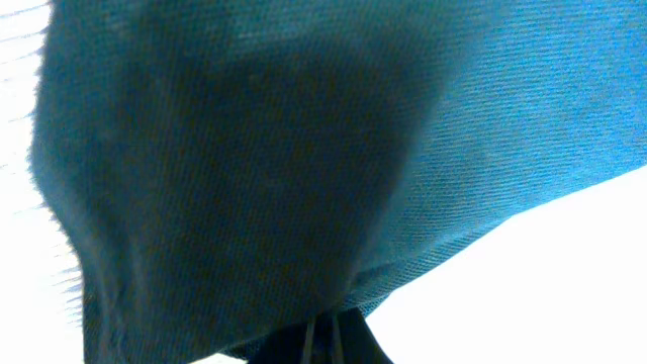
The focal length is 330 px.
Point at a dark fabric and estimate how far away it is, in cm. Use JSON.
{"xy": [288, 146], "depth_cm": 7.7}
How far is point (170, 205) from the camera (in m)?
0.077
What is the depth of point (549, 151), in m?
0.090
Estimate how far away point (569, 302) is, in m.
0.109
